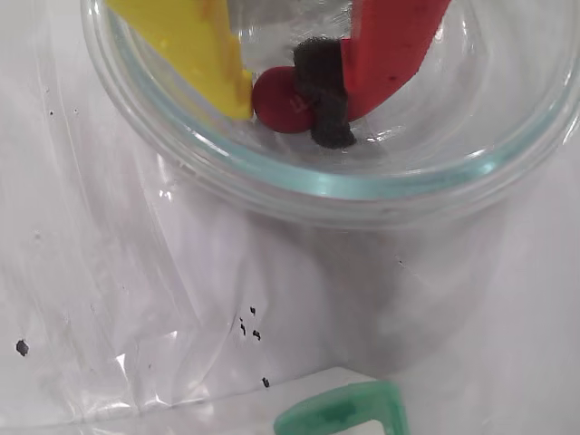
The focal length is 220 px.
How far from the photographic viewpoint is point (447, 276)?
105 mm

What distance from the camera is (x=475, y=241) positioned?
10.2 cm

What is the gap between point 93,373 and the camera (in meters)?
0.110

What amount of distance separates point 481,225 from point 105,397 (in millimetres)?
197

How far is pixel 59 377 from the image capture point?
110 millimetres

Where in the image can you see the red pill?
(275, 98)

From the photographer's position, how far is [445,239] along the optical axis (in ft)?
0.344

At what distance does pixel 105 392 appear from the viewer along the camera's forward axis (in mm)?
109

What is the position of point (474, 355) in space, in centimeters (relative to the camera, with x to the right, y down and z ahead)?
(8.9, 6.4, 10.3)

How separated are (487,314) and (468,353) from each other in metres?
0.021

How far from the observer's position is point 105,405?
0.108 meters

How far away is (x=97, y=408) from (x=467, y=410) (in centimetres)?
17.8

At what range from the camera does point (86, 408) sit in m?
0.108

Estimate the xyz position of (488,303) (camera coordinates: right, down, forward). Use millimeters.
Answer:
(93, 39, 101)
